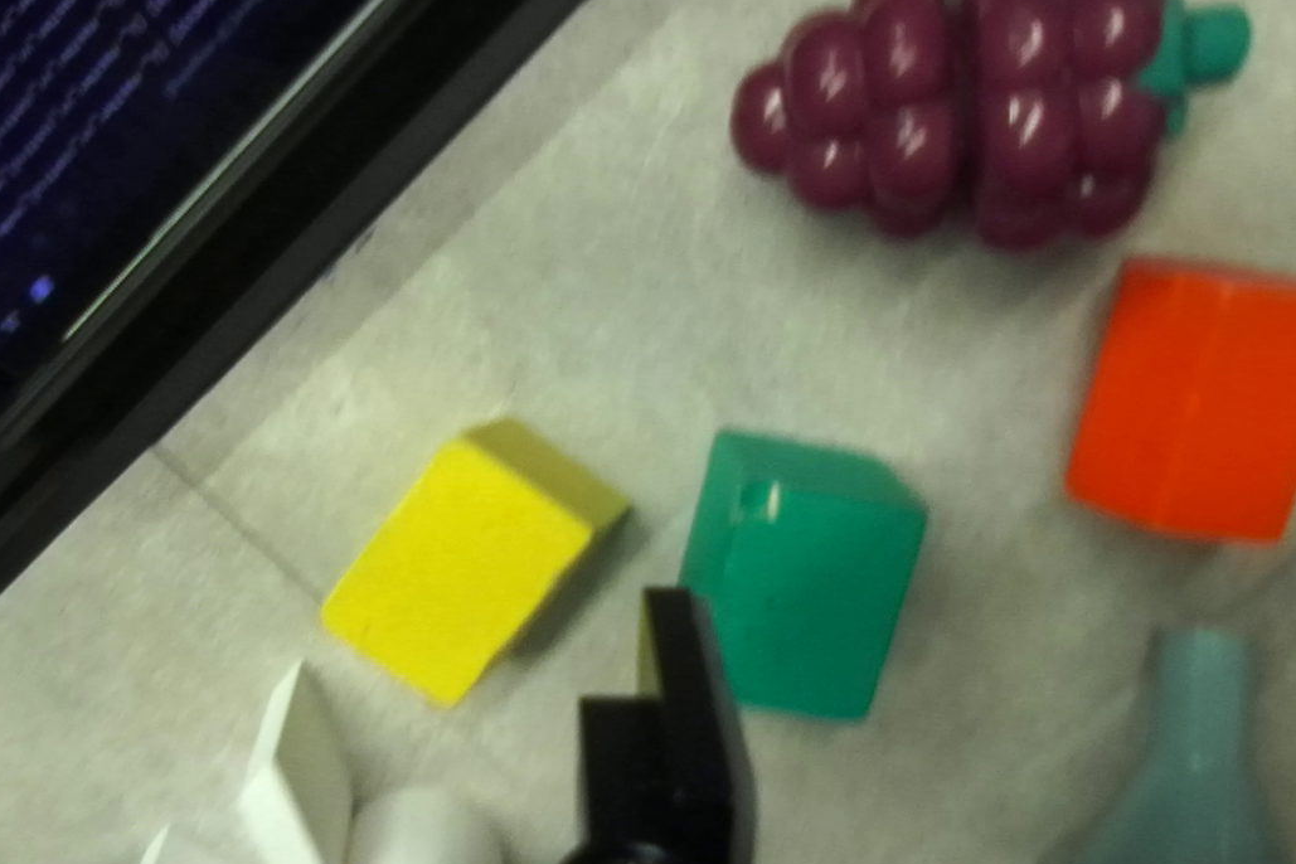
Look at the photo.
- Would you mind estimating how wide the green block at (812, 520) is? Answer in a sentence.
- The breadth of the green block at (812, 520) is about 39 millimeters.
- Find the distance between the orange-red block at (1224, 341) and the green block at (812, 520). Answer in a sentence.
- From the orange-red block at (1224, 341) to the green block at (812, 520) it is 70 millimeters.
